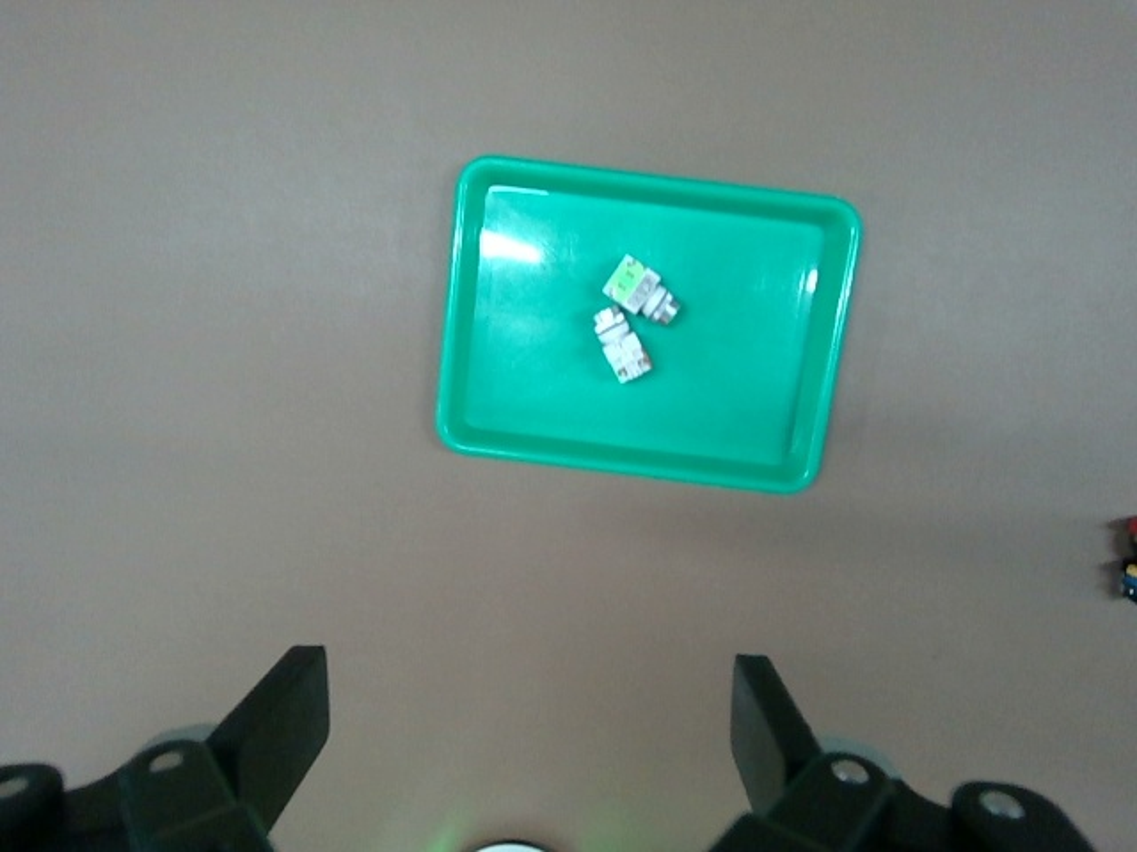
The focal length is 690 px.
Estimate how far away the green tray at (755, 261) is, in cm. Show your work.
True size ≈ 33.5 cm
Opposite edges: (448, 301), (840, 349)
Size in the image = √((840 − 448)² + (349 − 301)²) = 395 px
Depth = focal length × true size / size in the image = 690 × 33.5 / 395 = 58.5 cm
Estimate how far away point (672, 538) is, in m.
0.64
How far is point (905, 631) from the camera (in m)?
0.65
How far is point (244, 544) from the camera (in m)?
0.65
